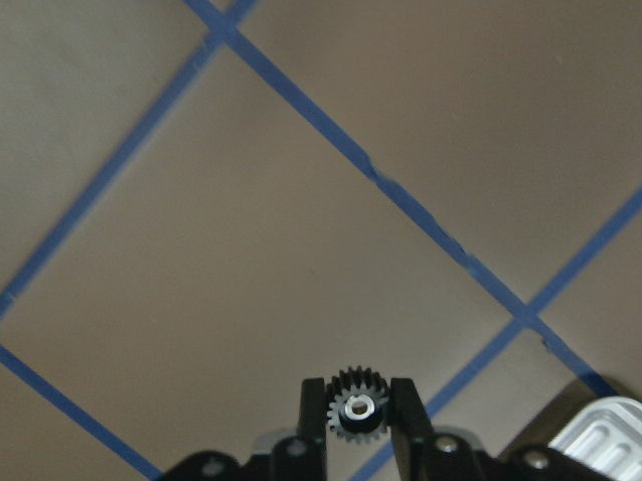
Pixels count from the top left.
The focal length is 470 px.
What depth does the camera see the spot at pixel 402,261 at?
Roughly 0.279 meters from the viewpoint.

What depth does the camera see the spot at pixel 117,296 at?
Roughly 0.286 meters from the viewpoint.

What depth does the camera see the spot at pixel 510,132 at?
Roughly 0.265 meters from the viewpoint.

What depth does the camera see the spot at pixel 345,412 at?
Roughly 0.141 meters from the viewpoint.

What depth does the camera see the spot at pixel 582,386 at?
Roughly 0.290 meters from the viewpoint.

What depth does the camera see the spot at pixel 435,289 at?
Roughly 0.281 meters from the viewpoint.

